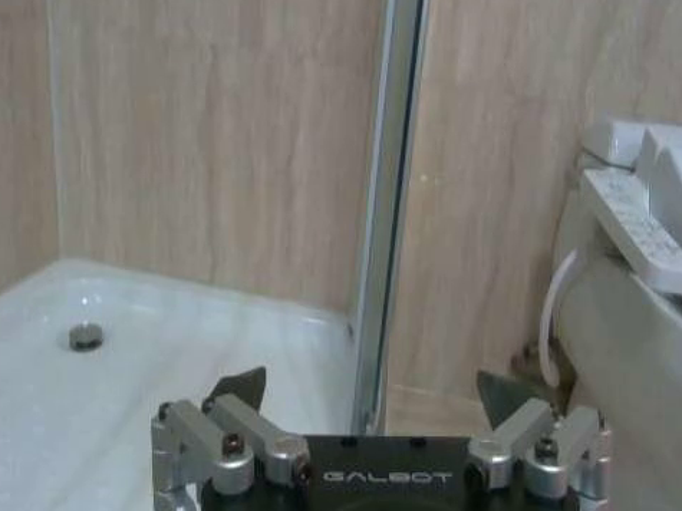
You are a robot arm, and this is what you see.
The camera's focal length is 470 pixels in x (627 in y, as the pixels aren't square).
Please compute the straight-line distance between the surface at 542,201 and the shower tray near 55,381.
1095 mm
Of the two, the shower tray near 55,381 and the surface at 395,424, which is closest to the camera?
the shower tray near 55,381
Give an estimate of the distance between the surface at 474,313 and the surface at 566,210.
298 mm
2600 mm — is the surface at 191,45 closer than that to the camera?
yes
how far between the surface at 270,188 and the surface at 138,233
360 mm
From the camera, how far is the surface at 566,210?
992 mm
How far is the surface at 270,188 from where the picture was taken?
1149 mm
